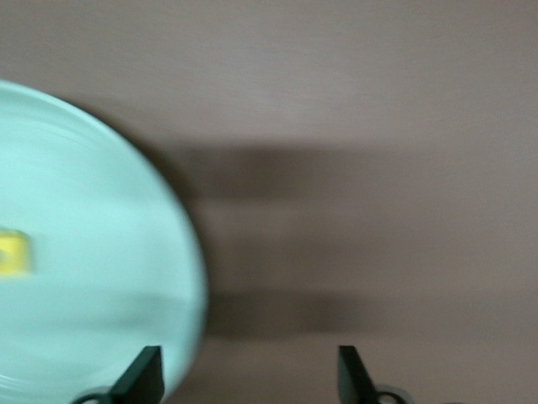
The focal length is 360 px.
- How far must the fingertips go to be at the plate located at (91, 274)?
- 0.105 meters
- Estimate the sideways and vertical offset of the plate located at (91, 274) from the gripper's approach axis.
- 0.093 meters left and 0.030 meters up
